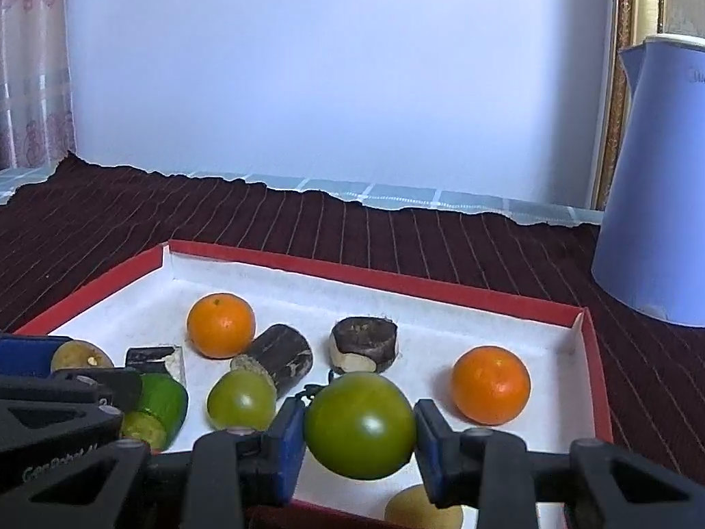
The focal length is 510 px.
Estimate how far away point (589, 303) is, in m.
0.393
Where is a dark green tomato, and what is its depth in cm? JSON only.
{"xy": [360, 425], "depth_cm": 12.7}
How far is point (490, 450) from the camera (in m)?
0.089
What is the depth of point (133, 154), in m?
1.101
